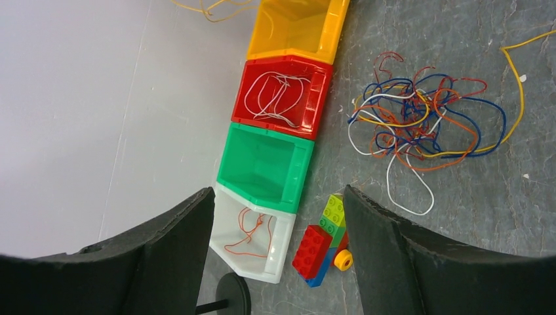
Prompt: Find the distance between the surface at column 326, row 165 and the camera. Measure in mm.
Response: 459 millimeters.

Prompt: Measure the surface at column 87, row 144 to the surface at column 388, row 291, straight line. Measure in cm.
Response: It's about 61.3 centimeters.

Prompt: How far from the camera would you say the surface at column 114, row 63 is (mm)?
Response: The camera is 539 millimeters from the surface at column 114, row 63.

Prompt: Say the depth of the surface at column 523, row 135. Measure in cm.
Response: It's roughly 27.5 centimeters from the lens.

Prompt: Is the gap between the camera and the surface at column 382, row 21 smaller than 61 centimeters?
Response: yep

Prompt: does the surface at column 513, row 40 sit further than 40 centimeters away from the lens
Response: nope

